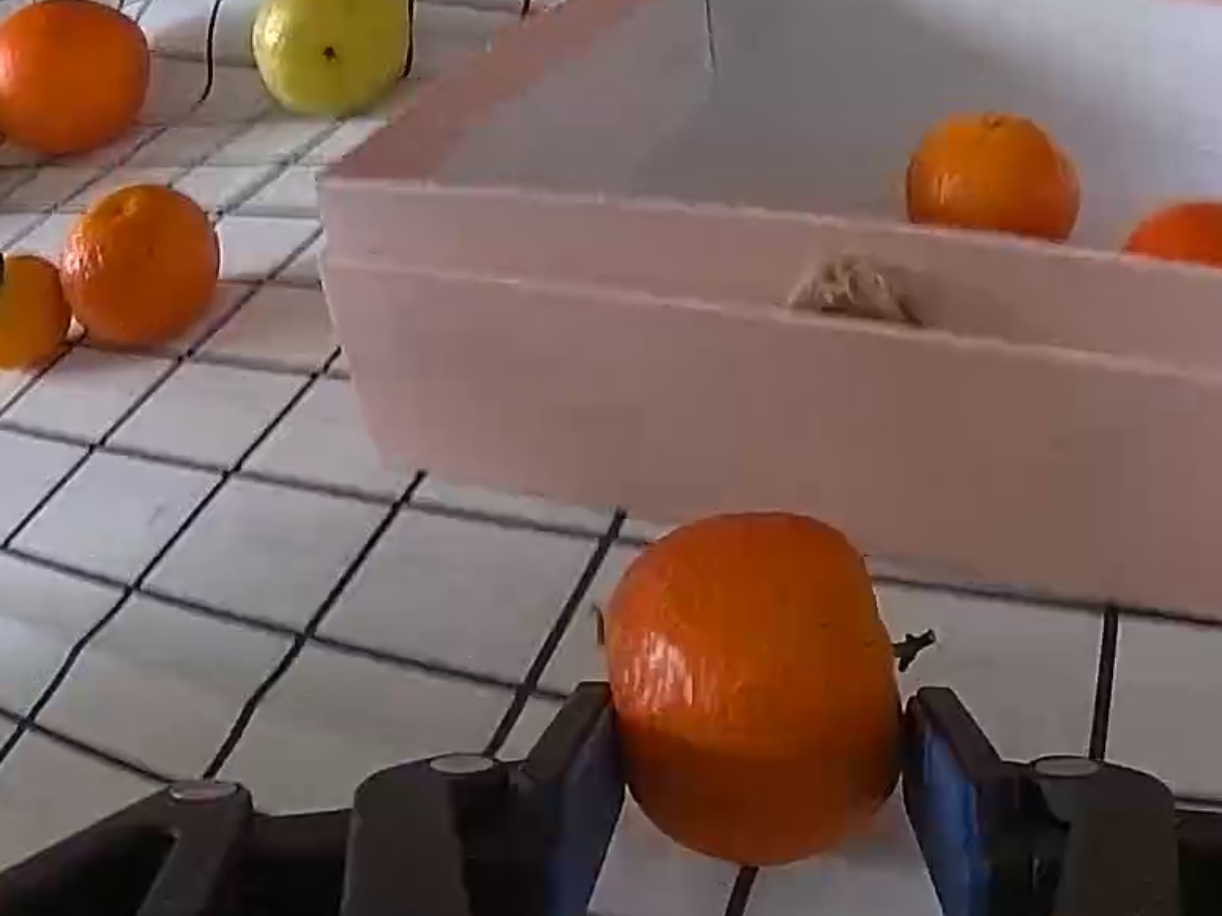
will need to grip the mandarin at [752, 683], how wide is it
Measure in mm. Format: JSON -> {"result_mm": 30}
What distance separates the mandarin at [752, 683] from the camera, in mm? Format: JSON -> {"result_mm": 117}
